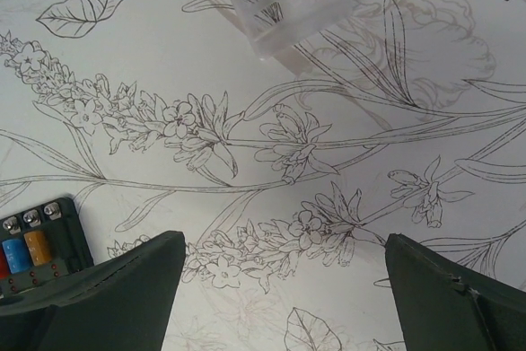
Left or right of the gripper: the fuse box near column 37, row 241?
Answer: left
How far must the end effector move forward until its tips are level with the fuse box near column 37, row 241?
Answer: 2.6 cm
